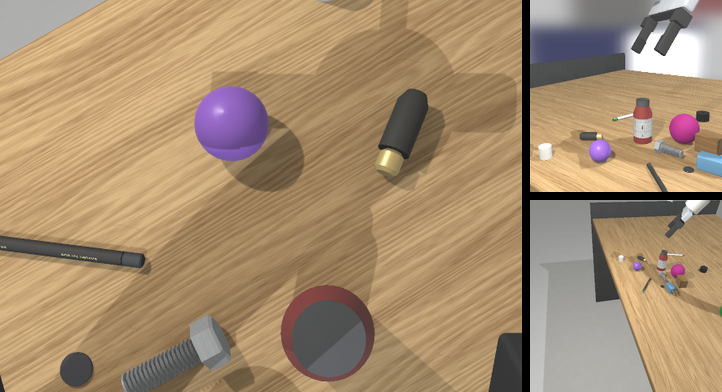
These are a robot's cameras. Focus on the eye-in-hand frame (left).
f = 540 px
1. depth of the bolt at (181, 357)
11.9 inches from the camera.
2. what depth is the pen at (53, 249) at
I'd say 13.0 inches.
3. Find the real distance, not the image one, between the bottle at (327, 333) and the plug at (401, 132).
Just about 5.6 inches.
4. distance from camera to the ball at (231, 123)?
That's 11.7 inches.
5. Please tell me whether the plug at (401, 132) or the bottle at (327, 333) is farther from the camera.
The plug.
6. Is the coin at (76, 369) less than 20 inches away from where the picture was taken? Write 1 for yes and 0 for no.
1
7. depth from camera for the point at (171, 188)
About 13.3 inches from the camera.
